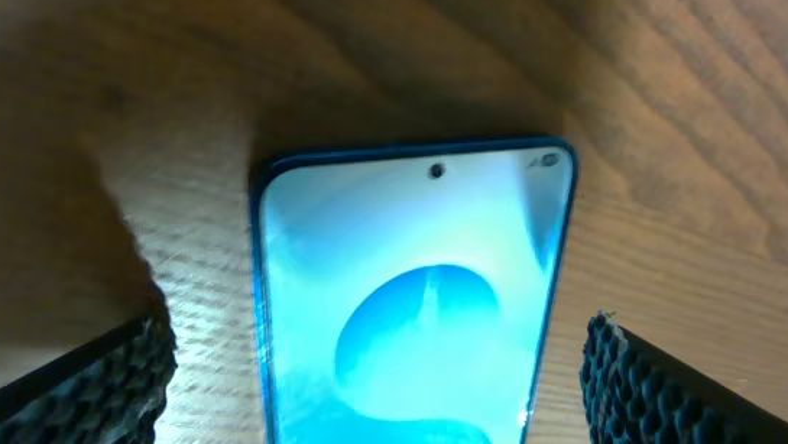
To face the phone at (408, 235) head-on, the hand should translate 1 cm to the right and 2 cm up.
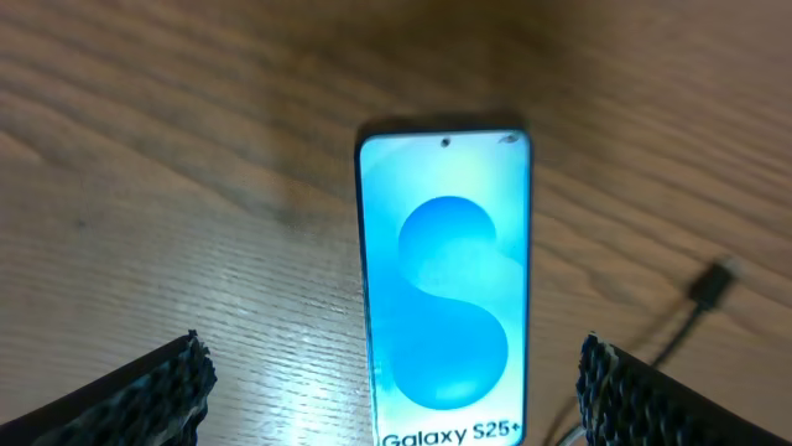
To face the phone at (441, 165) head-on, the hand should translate 2 cm to the right and 2 cm up.
